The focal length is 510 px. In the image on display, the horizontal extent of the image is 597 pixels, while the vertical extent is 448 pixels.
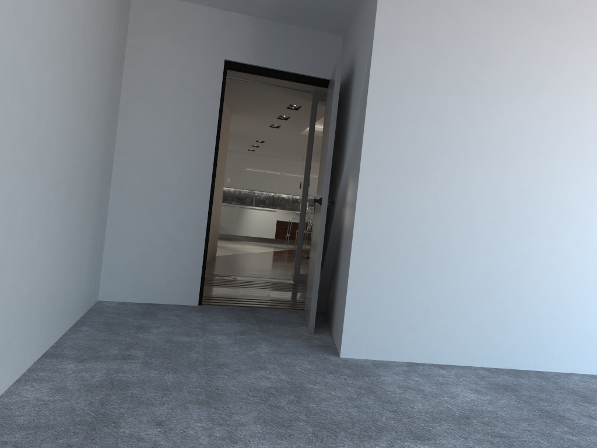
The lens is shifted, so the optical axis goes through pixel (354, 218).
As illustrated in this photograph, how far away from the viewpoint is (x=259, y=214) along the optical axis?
14641 mm

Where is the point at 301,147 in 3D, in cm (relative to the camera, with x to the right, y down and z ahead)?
(-126, -170, 1219)

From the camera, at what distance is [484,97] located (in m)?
3.27

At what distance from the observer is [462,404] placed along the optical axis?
8.25 feet

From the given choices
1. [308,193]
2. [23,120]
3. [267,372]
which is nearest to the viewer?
[23,120]

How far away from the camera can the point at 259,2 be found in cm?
409

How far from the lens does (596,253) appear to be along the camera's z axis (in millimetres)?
3391

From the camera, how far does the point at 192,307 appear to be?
423 cm

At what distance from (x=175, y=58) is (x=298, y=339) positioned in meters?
2.50

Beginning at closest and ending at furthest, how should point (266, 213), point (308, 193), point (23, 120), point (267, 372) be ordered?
point (23, 120) < point (267, 372) < point (308, 193) < point (266, 213)

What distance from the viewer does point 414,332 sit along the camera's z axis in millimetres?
3213

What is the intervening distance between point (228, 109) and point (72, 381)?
22.3 feet

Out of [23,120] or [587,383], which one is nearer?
[23,120]

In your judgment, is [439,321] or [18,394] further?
[439,321]

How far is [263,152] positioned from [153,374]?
11948mm

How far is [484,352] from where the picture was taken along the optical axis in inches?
129

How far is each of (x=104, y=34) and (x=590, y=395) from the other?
11.9 ft

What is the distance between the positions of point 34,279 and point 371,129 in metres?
1.95

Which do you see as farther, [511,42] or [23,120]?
[511,42]

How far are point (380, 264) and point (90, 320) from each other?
198 cm

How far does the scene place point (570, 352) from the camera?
3368 millimetres

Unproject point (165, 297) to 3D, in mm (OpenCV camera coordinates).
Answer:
(-1564, 652, 4240)

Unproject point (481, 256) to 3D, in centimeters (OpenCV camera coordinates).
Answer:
(81, 24, 328)
